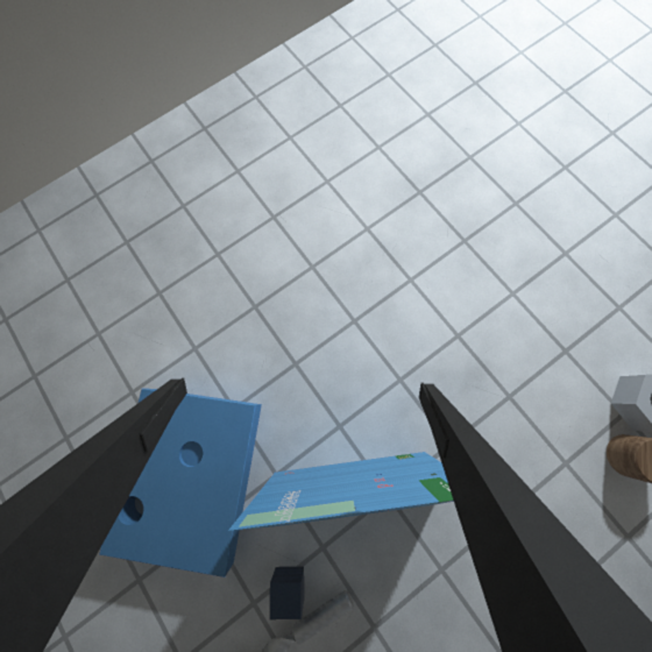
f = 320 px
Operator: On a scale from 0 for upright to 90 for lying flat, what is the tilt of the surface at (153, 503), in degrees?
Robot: 90 deg
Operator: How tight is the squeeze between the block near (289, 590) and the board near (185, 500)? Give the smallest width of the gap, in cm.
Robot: 3 cm
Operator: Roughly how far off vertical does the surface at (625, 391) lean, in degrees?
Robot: 0 deg
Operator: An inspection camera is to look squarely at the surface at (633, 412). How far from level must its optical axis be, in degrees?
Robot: 1 deg
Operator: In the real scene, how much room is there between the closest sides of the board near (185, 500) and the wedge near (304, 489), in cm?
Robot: 2 cm
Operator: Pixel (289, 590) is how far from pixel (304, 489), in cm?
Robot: 8 cm
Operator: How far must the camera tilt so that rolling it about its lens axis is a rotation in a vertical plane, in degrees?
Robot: 78 deg
